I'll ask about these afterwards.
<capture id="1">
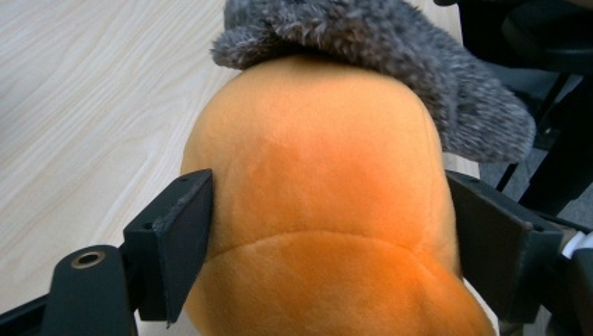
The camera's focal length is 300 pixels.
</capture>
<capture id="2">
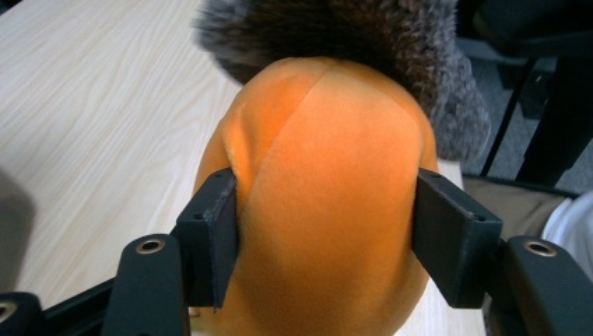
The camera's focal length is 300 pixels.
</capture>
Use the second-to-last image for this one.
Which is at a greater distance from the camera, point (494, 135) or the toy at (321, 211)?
point (494, 135)
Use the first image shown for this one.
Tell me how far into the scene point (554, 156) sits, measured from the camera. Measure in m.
0.403
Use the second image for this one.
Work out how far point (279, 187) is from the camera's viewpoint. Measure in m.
0.082
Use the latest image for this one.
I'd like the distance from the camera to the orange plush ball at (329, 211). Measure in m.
0.081
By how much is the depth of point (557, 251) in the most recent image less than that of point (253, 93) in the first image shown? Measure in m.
0.030
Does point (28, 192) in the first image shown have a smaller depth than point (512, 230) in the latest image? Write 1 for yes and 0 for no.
1
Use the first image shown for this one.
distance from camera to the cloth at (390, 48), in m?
0.097
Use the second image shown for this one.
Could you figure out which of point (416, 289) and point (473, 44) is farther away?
point (473, 44)
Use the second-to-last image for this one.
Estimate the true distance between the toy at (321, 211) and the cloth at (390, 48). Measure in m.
0.059
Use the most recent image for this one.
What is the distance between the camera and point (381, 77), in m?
0.099
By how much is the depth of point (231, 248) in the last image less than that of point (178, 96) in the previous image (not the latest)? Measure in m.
0.168
